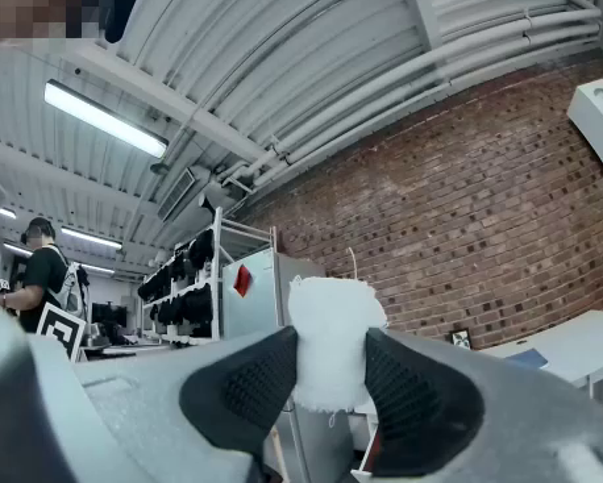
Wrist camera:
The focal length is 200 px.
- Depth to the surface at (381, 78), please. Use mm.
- Roughly 1106 mm.
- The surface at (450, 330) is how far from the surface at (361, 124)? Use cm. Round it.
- Around 166 cm, point to point.
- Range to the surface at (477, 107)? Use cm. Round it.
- About 99 cm.
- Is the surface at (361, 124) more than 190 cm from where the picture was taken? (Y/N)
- N
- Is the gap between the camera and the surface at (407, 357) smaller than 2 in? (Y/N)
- N
